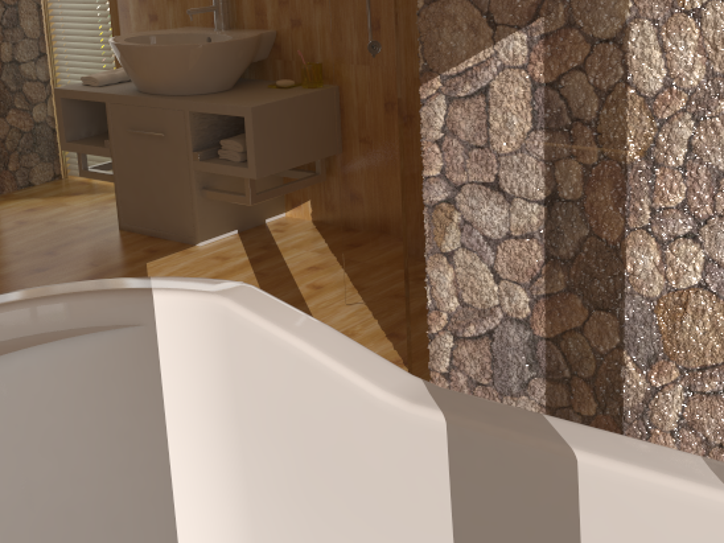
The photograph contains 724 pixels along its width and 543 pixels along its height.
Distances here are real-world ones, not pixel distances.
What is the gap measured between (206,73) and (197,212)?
531 millimetres

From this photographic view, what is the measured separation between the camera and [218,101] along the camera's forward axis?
4323mm

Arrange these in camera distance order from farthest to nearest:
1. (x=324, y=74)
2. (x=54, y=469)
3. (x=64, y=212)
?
1. (x=64, y=212)
2. (x=324, y=74)
3. (x=54, y=469)

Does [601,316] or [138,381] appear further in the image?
[601,316]

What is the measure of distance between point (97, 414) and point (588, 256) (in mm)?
1186

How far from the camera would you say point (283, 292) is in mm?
3965

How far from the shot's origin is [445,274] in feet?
9.37

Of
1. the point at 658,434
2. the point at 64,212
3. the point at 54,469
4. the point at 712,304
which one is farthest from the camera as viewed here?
the point at 64,212

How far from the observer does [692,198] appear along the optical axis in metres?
2.40

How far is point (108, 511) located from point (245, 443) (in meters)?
0.27

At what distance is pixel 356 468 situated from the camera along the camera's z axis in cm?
173

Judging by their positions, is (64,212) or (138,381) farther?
(64,212)

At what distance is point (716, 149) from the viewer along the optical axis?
7.69 feet

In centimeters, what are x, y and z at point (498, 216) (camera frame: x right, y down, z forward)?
(32, -13, 271)

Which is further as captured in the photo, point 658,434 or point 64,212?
point 64,212

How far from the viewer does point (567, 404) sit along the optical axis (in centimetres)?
274

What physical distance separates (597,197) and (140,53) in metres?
2.40

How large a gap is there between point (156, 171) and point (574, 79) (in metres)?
2.43

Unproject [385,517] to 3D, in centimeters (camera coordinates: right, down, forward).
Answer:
(3, 36, 172)

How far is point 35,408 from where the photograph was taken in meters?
1.88

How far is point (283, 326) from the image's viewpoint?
178 centimetres

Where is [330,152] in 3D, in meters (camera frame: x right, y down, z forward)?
(-0.12, -0.46, 4.55)

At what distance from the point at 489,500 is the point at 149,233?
10.8ft
